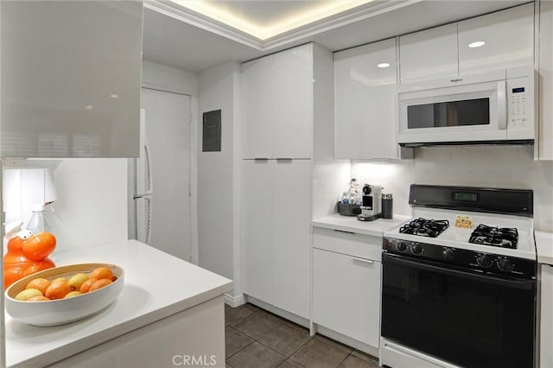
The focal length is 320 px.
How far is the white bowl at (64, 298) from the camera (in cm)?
89.4
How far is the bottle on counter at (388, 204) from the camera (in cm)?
263.5
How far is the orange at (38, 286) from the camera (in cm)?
97.1
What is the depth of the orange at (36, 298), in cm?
89.3
